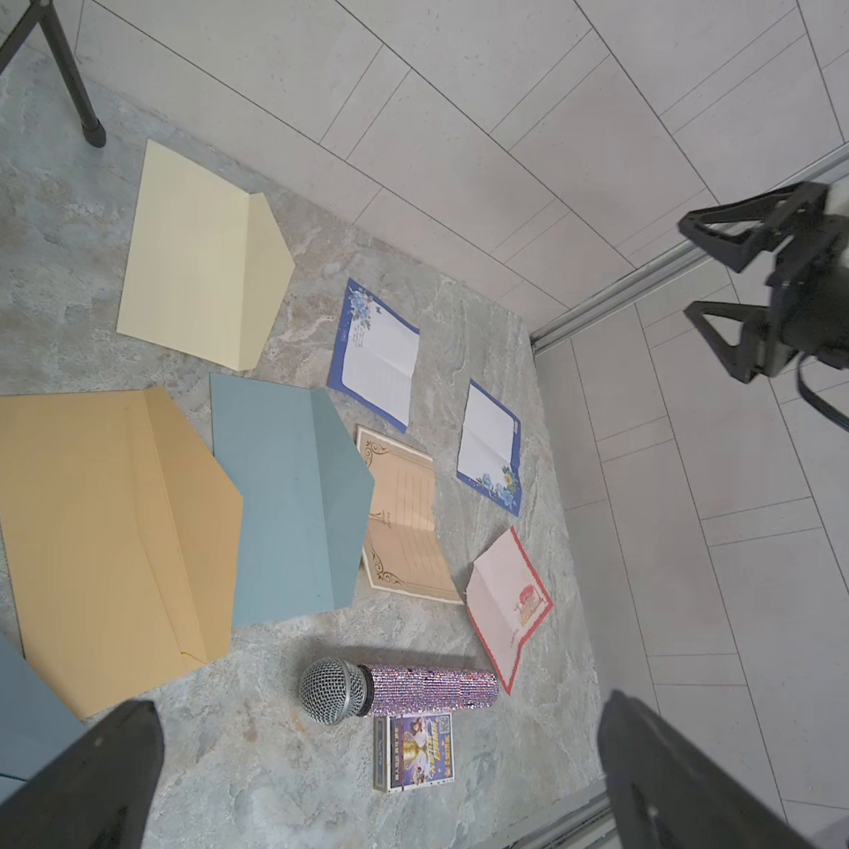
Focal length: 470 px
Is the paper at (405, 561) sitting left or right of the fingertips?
right

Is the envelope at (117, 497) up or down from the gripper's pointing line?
down

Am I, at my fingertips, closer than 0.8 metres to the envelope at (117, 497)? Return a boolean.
true

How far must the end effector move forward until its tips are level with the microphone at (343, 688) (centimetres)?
approx. 20.1 centimetres

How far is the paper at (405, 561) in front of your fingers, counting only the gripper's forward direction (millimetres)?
approx. 336 millimetres

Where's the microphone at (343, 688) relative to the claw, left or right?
left

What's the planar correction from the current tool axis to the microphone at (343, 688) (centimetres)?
left 3.2 centimetres / down 25.2 centimetres

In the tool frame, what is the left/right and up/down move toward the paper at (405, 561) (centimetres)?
right 2.4 centimetres / down 24.2 centimetres

